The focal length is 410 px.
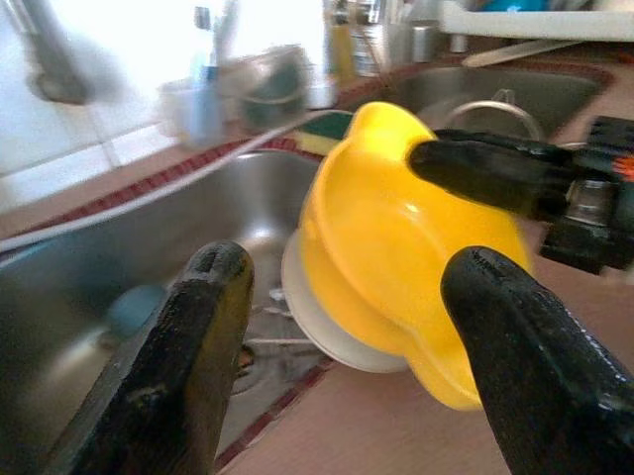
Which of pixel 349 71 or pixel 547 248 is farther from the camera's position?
pixel 349 71

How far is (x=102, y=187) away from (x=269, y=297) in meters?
0.233

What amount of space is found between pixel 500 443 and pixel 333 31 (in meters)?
0.688

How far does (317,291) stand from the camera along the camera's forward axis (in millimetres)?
166

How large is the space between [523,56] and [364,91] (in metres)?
0.317

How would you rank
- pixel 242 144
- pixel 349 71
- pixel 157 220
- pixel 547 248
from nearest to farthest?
1. pixel 547 248
2. pixel 157 220
3. pixel 242 144
4. pixel 349 71

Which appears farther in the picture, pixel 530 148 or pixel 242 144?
pixel 242 144

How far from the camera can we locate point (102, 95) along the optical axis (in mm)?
454

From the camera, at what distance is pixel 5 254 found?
36.5cm

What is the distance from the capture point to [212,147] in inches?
20.17

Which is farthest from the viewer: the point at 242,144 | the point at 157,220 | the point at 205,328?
the point at 242,144

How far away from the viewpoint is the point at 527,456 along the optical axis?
6.8 cm

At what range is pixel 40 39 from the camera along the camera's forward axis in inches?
14.44

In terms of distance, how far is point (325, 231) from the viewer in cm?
14.9

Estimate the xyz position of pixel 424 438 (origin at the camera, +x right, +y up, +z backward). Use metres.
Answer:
(0.049, -0.097, -0.187)

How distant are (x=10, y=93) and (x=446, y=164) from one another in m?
0.428

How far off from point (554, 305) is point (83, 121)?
0.508 meters

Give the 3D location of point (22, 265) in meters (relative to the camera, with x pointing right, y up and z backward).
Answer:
(-0.280, -0.031, -0.371)

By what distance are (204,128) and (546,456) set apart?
50.1 cm

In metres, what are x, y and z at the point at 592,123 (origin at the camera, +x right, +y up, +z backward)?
(0.111, 0.045, -0.163)

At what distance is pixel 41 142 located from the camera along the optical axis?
0.425m

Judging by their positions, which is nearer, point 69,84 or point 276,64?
point 69,84

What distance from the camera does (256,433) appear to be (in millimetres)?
197
